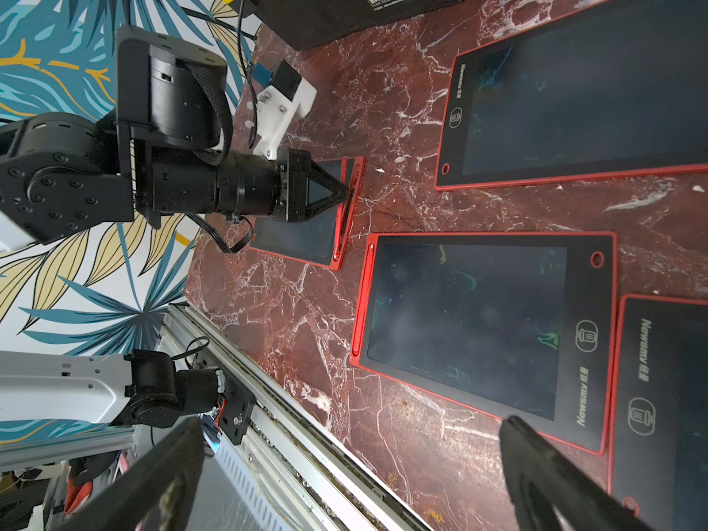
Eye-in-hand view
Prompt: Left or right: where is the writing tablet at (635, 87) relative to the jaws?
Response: right

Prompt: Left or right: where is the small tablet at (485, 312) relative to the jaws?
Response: right

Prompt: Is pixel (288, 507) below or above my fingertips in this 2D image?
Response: below

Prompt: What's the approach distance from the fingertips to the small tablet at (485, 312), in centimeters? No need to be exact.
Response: around 15 centimeters

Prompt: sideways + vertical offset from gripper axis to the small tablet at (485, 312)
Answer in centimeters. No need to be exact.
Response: right: 12 centimeters and down: 6 centimeters

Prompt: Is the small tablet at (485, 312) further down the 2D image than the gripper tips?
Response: no

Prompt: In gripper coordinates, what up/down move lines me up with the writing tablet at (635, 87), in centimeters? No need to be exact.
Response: up: 10 centimeters

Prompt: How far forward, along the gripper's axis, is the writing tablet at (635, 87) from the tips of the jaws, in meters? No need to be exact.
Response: around 0.19 meters

